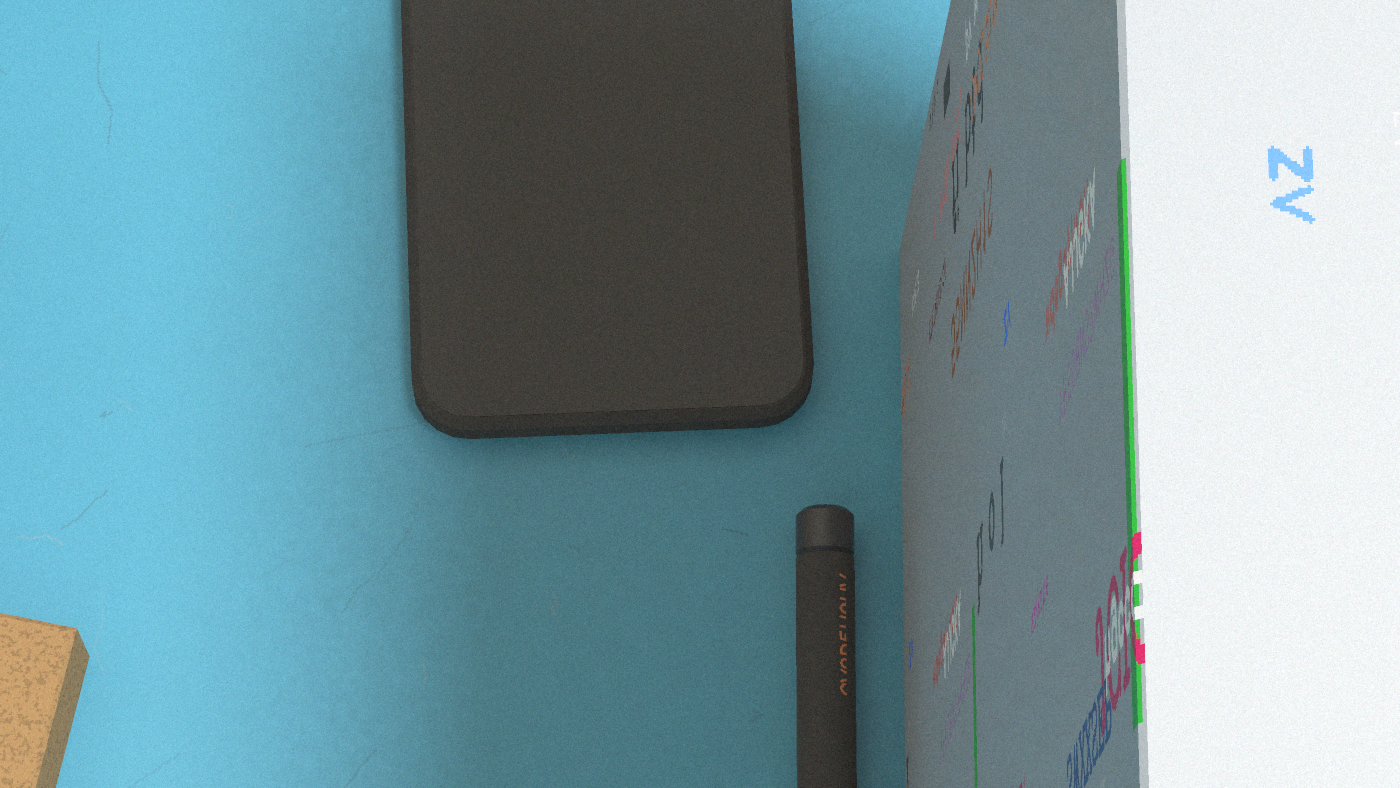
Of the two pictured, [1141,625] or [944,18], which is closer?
[1141,625]

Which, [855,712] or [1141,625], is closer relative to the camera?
[1141,625]

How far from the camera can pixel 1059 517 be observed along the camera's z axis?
472 mm

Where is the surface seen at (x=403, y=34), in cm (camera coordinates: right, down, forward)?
(-5.4, -6.6, 74.2)

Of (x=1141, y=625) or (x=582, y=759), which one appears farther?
(x=582, y=759)

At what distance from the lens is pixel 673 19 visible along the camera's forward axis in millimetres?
743

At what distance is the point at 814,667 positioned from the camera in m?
0.703

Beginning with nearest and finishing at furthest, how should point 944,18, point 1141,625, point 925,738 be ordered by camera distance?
point 1141,625 → point 925,738 → point 944,18

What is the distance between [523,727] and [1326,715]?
323mm

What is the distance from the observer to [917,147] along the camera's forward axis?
74.5 cm

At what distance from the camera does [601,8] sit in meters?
0.744

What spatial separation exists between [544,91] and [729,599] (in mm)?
99

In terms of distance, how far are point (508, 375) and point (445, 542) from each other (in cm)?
3.2

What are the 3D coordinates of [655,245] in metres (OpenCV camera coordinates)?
(-0.008, -0.027, 0.729)

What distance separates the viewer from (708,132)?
736mm

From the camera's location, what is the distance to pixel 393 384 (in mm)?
728

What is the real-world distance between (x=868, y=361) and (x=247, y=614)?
120 millimetres

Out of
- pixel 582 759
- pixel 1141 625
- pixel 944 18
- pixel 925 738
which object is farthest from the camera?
pixel 944 18

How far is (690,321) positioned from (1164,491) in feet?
1.057

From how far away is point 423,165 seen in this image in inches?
28.85

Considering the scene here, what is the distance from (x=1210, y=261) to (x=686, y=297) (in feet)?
1.037

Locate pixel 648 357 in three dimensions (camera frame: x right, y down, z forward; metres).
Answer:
(-0.009, -0.006, 0.722)

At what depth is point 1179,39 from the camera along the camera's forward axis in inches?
16.64
